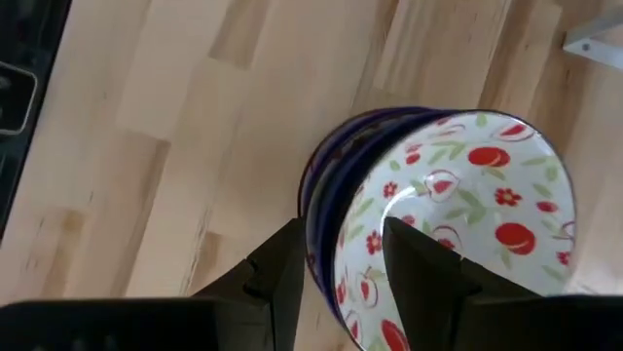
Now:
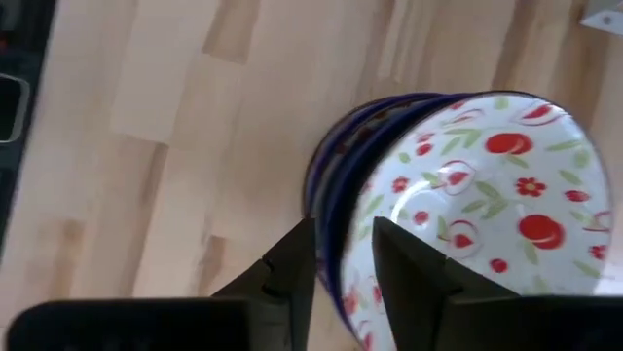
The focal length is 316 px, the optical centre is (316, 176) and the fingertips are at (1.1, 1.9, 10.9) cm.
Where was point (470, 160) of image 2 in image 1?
[454, 170]
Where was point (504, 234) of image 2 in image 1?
[482, 240]
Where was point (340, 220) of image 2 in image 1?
[333, 221]
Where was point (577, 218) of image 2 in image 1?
[547, 227]
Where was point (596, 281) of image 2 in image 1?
[562, 284]
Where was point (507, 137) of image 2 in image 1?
[487, 151]
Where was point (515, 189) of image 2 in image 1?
[494, 199]
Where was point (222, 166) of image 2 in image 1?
[221, 165]
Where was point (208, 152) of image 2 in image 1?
[209, 152]
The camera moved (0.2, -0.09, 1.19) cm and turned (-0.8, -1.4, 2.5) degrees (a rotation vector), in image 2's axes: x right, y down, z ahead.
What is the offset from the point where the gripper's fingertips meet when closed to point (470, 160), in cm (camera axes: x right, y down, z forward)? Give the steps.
Same point in image 1: (454, 170)
Lens distortion: small
With the camera's turn undone = (454, 170) rotated by (0.8, 1.4, -2.5) degrees = (463, 159)
Shift in x = 463 - 470 = -7 px, too small to triangulate
Depth by eye ~ 15.6 cm
Right of the camera = (x - centre x) * depth / focal length = (470 - 316) * 15.6 / 316 = 7.6 cm
Down from the camera = (y - centre y) * depth / focal length = (160 - 176) * 15.6 / 316 = -0.8 cm
From the fingertips = (right, down, depth) - fingertips = (7.6, -0.8, 15.6) - (1.1, 1.9, 10.9) = (6.5, -2.7, 4.7) cm
Is that point where the fingertips would close? no
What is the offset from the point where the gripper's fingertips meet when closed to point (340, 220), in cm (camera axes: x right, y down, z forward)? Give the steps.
Same point in image 1: (333, 221)
Lens distortion: small
With the camera's turn undone = (333, 221) rotated by (0.8, 1.4, -2.5) degrees = (343, 216)
Shift in y = 216 - 220 = -4 px, too small to triangulate
Depth by eye ~ 11.1 cm
Right of the camera = (x - centre x) * depth / focal length = (340 - 316) * 11.1 / 316 = 0.8 cm
Down from the camera = (y - centre y) * depth / focal length = (220 - 176) * 11.1 / 316 = 1.5 cm
From the fingertips = (right, down, depth) - fingertips = (0.8, 1.5, 11.1) - (1.1, 1.9, 10.9) = (-0.3, -0.4, 0.2) cm
Is that point where the fingertips would close? yes
